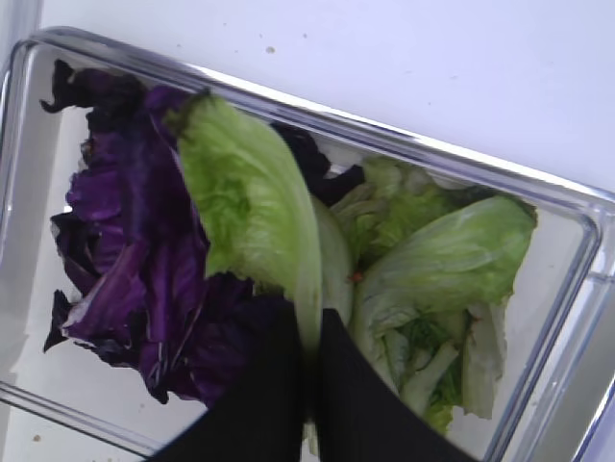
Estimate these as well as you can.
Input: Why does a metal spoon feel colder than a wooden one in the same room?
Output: Metal conducts heat away from your hand faster than wood does, even though both are at the same temperature.
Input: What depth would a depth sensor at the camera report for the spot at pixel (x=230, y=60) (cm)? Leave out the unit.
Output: 19
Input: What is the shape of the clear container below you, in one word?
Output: Rectangular
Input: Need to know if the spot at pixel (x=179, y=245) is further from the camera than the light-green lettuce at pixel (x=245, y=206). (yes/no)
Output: Yes
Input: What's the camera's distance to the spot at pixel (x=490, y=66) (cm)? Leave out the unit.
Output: 18
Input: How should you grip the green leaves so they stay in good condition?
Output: Hold them gently by the thick pale rib, as the thin leafy parts tear and bruise easily.
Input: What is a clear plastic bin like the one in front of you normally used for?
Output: Storing or holding items
